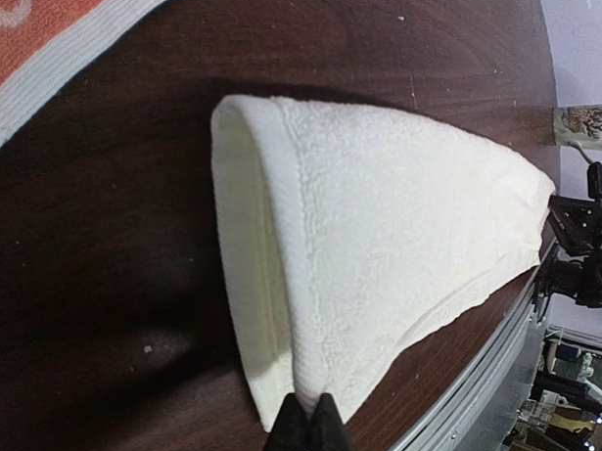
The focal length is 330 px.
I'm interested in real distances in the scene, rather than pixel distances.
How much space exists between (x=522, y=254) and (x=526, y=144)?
0.135 meters

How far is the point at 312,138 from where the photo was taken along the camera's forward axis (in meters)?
0.103

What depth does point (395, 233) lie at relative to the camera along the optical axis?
0.475ft

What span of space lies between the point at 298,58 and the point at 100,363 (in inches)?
4.98

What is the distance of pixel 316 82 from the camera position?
0.403ft

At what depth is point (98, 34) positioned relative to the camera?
68 mm

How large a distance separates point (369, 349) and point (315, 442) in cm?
8.1

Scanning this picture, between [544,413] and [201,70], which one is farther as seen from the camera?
[544,413]

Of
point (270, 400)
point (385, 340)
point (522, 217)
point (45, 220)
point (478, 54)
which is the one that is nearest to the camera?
point (45, 220)

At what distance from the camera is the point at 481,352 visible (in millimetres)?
296

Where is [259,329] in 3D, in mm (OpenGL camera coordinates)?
(-14, -36, -111)

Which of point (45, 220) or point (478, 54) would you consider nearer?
point (45, 220)

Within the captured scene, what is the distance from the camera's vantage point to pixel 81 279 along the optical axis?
0.257 feet

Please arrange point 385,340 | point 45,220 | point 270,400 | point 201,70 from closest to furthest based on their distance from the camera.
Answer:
point 45,220 → point 201,70 → point 270,400 → point 385,340

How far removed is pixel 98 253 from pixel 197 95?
0.184ft

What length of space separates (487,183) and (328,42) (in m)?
0.166

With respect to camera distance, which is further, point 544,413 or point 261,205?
point 544,413

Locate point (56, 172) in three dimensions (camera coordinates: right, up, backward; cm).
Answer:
(-6.6, 1.5, -7.1)

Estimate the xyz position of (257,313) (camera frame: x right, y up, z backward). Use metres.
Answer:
(-0.015, -0.030, -0.109)

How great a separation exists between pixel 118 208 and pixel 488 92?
0.938ft

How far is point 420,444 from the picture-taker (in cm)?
23.6

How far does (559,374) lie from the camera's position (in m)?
0.734

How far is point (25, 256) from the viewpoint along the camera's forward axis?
67 mm
